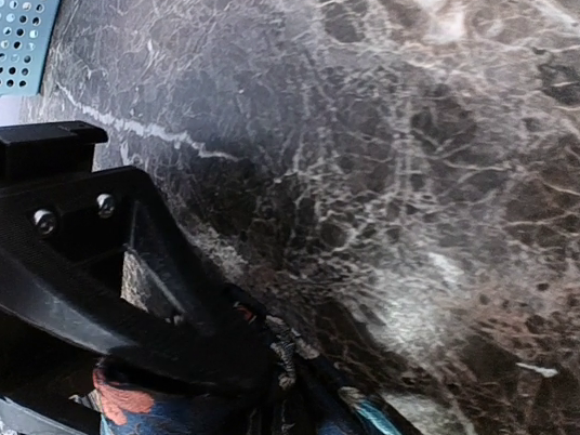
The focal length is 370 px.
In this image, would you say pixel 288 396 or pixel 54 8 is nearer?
pixel 288 396

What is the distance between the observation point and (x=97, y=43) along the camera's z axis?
205mm

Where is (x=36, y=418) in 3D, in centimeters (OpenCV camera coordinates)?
(-7.2, 5.9, 7.9)

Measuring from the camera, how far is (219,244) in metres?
0.122

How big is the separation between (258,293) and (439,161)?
65 millimetres

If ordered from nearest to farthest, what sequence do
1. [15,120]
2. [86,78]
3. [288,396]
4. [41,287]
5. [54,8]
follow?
[41,287]
[288,396]
[86,78]
[54,8]
[15,120]

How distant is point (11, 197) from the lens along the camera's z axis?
0.072 meters

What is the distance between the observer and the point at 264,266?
10.8 centimetres

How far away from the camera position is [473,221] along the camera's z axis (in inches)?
2.69

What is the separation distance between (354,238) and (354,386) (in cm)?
3.9

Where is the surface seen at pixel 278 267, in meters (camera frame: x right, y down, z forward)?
(-0.003, 0.014, 0.104)

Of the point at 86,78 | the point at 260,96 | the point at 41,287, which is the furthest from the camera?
the point at 86,78

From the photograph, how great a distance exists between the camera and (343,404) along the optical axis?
0.088 meters

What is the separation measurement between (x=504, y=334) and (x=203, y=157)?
0.106 metres

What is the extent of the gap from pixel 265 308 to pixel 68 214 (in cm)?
6.2

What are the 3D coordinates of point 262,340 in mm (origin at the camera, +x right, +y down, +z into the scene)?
(-7, 31, 89)

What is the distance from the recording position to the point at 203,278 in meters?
0.096

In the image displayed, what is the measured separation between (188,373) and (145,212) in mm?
52

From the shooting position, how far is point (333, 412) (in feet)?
0.283

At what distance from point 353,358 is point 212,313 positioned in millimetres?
37

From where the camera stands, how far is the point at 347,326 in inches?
3.52

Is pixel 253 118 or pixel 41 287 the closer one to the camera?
pixel 41 287

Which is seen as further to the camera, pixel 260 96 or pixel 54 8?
pixel 54 8
